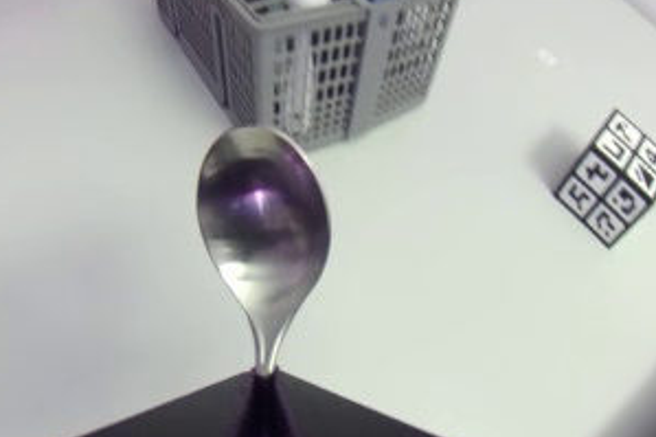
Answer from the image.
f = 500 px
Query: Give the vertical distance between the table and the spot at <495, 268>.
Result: ~0.0 inches
